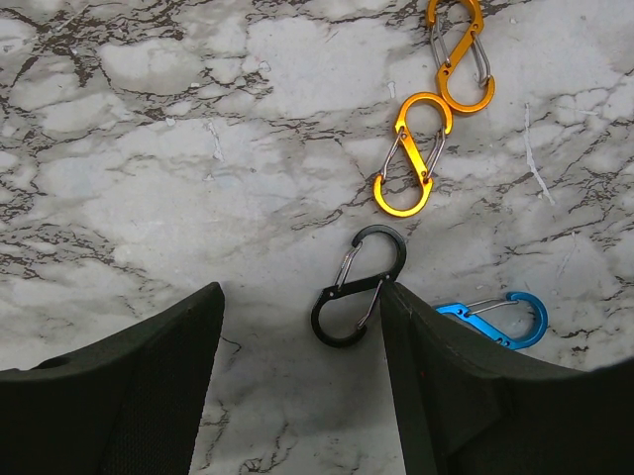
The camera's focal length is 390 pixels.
Operator: For someone standing across from the camera and looking straight back at it, is the black clip near (342,289) to the right or left of the blue clip near (463,311)?
Robot: right
Operator: In a horizontally mirrored copy of this shot, the blue clip near (463,311) sits on which side of the black clip near (342,289), left or right?
Robot: left
